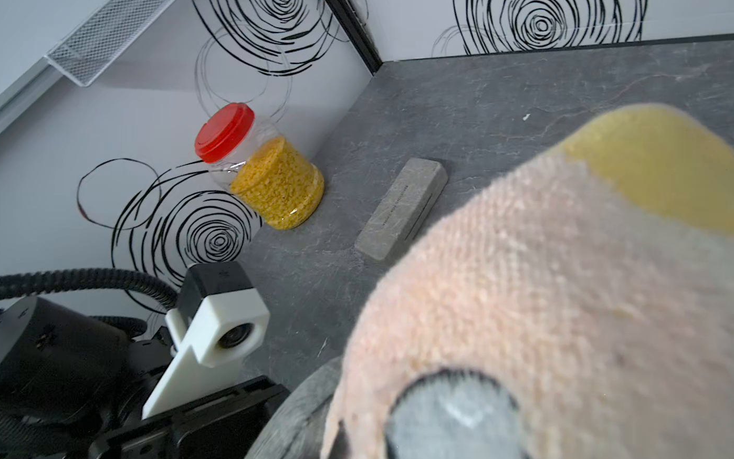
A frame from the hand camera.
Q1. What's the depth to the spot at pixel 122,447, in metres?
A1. It's 0.205 metres away.

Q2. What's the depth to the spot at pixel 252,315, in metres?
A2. It's 0.200 metres away.

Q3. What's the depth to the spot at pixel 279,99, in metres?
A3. It's 0.774 metres away.

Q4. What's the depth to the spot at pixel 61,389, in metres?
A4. It's 0.238 metres away.

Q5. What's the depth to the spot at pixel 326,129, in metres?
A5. It's 0.855 metres away.

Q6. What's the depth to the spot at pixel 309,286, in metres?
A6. It's 0.572 metres away.

